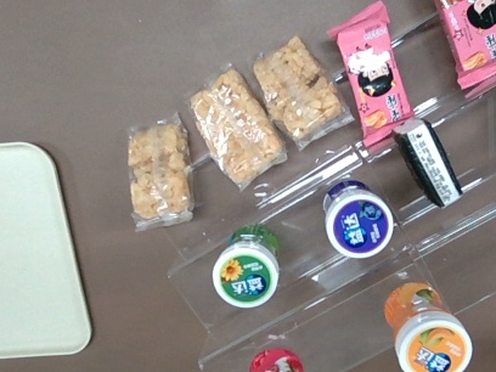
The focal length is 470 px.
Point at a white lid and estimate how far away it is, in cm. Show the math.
Position in the image: (246, 248)
Edges: (231, 304), (261, 245)
Size in the image = √((261 − 231)² + (304 − 245)²) = 66 px
Physical size ≈ 5.8 cm
Depth = focal length × physical size / size in the image = 470 × 5.8 / 66 = 41.3 cm
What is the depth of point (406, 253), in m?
0.417
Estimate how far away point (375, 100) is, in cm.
45.3
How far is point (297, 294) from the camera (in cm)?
57.9
